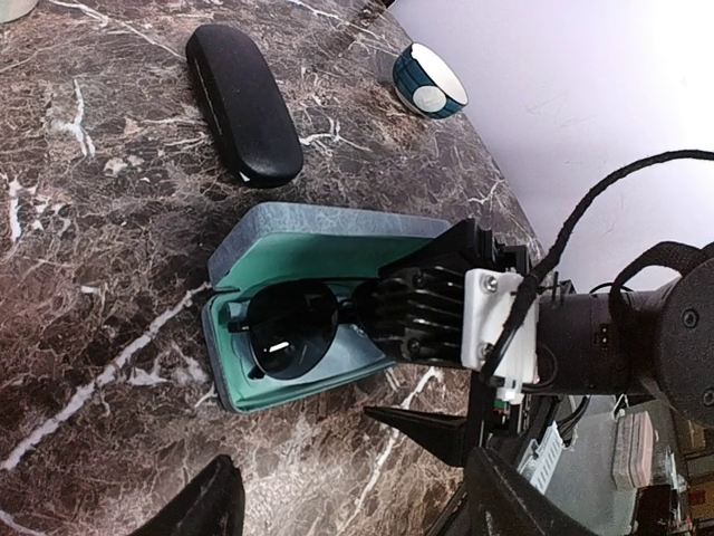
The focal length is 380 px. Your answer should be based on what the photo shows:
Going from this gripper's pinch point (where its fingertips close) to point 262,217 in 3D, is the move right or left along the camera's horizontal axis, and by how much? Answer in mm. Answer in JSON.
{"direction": "left", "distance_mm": 38}

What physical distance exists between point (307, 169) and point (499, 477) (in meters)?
0.282

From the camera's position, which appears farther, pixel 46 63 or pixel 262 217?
pixel 46 63

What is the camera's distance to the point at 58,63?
194mm

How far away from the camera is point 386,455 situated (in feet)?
0.825

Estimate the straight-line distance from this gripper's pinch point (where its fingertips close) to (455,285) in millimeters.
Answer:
74

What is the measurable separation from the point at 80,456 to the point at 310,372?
0.143 m

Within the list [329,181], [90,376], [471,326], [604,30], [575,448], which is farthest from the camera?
[604,30]

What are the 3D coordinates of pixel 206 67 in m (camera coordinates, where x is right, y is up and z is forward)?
(-0.103, 0.148, 0.241)

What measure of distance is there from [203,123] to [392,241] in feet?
0.558

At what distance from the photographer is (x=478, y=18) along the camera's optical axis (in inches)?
24.86

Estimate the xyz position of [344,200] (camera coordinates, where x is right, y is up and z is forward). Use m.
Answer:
(-0.003, 0.059, 0.327)

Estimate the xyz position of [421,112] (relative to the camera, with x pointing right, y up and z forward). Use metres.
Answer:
(0.098, 0.208, 0.473)

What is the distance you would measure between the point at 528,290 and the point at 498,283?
12mm

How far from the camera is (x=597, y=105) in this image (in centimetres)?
54.9

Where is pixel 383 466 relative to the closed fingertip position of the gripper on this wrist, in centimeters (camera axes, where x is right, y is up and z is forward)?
(2.3, -8.4, 15.3)

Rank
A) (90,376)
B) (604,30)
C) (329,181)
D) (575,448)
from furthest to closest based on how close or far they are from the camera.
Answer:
(604,30)
(575,448)
(329,181)
(90,376)

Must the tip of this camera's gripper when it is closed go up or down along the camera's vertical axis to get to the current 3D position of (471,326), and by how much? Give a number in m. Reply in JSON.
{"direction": "up", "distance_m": 0.034}

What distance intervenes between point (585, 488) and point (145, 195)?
2.102 feet

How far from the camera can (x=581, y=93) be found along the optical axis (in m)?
0.560

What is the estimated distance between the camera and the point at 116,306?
17.9cm

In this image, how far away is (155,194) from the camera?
0.217 m

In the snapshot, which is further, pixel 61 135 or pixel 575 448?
pixel 575 448

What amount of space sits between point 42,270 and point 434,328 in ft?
0.633

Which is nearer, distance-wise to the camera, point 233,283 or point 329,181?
point 233,283

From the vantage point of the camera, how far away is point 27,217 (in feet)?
0.519

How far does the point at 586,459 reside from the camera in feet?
1.500
